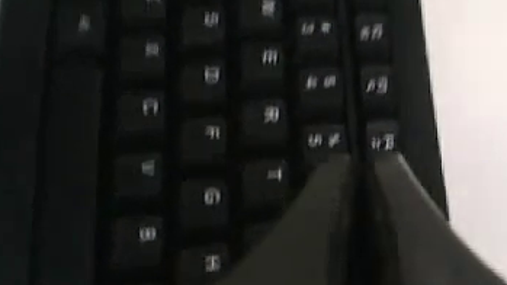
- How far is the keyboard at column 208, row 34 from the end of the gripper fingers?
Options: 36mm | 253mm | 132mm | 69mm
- 132mm
